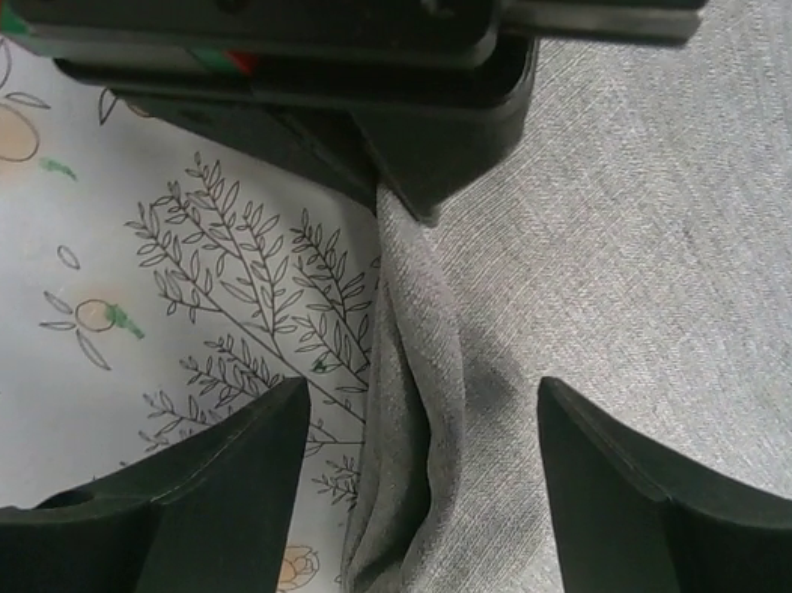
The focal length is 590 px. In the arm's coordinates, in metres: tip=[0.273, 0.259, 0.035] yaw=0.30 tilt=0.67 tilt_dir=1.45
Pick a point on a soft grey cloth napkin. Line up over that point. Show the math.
Soft grey cloth napkin: pixel (685, 249)
Spot straight below the gripper: (419, 390)
Offset right in the image ≈ 0.094 m
Offset up in the image ≈ 0.030 m
Image right, in the arm's axes = (cos(yaw), sin(yaw)) = (cos(0.30), sin(0.30)) = (0.955, 0.296)
Image up, in the arm's axes = (-sin(yaw), cos(yaw)) = (-0.296, 0.955)
Move = offset right × image right + offset up × image up = 0.094 × (0.955, 0.296) + 0.030 × (-0.296, 0.955) = (0.081, 0.056) m
New position = tip + move = (0.273, 0.259) + (0.081, 0.056) = (0.354, 0.315) m
Distance to move = √(0.081² + 0.056²) = 0.098 m
Lined up to begin with (within 0.02 m)? 0.098 ≥ 0.02, so no
